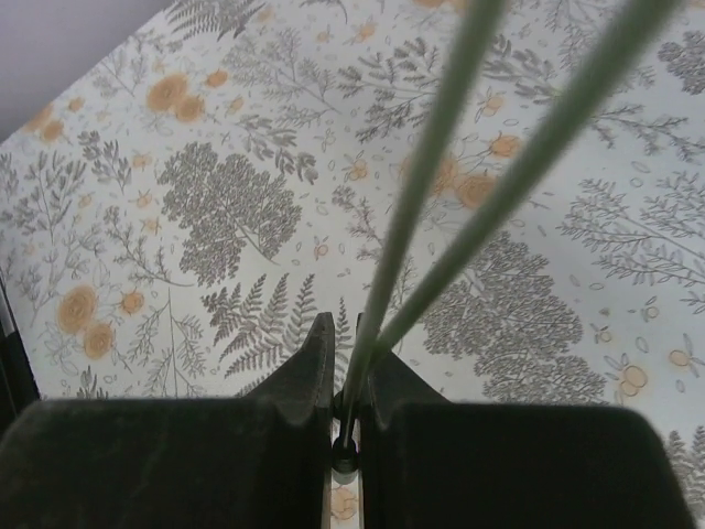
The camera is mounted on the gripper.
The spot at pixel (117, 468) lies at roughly 31 mm from the camera.
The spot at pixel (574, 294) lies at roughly 252 mm from the camera.
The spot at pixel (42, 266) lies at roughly 384 mm from the camera.
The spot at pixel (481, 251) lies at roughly 277 mm from the camera.
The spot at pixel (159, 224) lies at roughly 362 mm from the camera.
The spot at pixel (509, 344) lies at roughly 253 mm from the camera.
